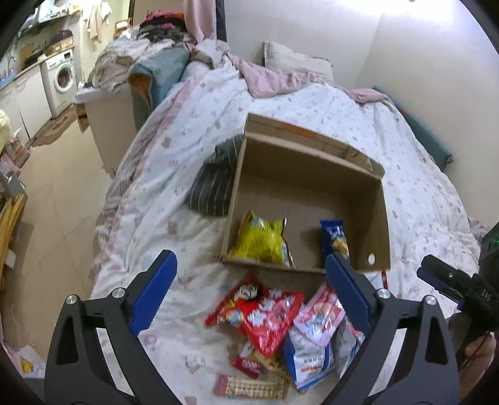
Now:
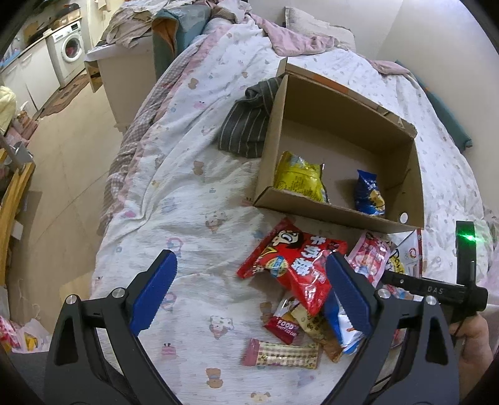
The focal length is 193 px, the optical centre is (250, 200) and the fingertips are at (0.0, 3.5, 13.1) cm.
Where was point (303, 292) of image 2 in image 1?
[258, 340]
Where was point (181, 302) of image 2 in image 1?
[160, 343]
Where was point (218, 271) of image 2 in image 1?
[190, 319]
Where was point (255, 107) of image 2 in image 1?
[222, 166]
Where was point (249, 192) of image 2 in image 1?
[215, 251]
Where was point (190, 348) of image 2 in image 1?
[170, 380]
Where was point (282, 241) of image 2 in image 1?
[241, 297]
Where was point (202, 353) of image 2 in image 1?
[180, 384]
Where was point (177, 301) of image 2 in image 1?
[158, 342]
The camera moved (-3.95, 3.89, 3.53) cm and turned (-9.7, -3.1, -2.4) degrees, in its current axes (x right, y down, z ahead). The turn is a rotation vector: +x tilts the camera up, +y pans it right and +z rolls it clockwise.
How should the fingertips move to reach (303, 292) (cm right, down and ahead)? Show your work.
Same point in image 1: (258, 340)
Lens distortion: too large to triangulate
Depth by eye ≈ 16.7 cm
Right of the camera ≈ 5.2 cm
Down from the camera ≈ 9.0 cm
Offset = (right, down, depth) - fingertips = (5.2, 9.0, 16.7) - (0.0, 3.5, 13.1) = (5.2, 5.5, 3.6) cm
Between the fingers? no
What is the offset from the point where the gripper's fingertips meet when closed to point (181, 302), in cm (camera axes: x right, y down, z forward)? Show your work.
Same point in image 1: (160, 343)
Lens distortion: too large to triangulate
Depth by eye ≈ 19.5 cm
Right of the camera ≈ -8.3 cm
Down from the camera ≈ 12.1 cm
Offset = (right, down, depth) - fingertips = (-8.3, 12.1, 19.5) - (0.0, 3.5, 13.1) = (-8.3, 8.6, 6.4) cm
Between the fingers? no
